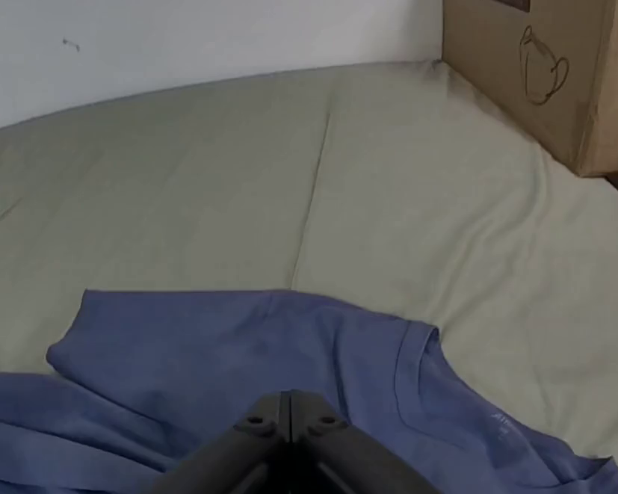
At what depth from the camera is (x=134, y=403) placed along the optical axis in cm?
29.7

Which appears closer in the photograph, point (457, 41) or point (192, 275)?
point (192, 275)

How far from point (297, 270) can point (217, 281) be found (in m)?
0.081

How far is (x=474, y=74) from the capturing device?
32.45 inches

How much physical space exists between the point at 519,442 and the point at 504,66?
0.673 meters

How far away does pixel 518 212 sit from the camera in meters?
0.469

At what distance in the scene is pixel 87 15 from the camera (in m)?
0.820

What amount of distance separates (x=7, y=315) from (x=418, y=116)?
679mm

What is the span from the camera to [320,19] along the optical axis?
90.5cm

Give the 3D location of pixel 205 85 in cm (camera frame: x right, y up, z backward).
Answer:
(-23.8, 37.4, -91.9)

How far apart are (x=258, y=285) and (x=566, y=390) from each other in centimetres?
29.5

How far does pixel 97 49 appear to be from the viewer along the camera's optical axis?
2.880 ft

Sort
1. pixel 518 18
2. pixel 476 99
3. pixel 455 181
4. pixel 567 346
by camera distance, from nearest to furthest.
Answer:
pixel 567 346, pixel 455 181, pixel 518 18, pixel 476 99

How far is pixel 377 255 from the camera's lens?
1.416 ft

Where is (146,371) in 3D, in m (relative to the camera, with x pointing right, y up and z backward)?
(-0.133, -0.104, -0.324)

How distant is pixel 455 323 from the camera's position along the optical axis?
1.171 feet

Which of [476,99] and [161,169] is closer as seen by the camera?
[161,169]

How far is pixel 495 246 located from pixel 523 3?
1.480 ft

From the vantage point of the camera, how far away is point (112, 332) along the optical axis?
0.359 meters

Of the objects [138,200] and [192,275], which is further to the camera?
[138,200]

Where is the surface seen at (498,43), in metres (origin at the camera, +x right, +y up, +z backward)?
(0.363, 0.376, -0.691)

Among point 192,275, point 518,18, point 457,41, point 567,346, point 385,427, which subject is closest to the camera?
point 385,427

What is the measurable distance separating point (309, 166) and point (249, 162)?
9.1 cm
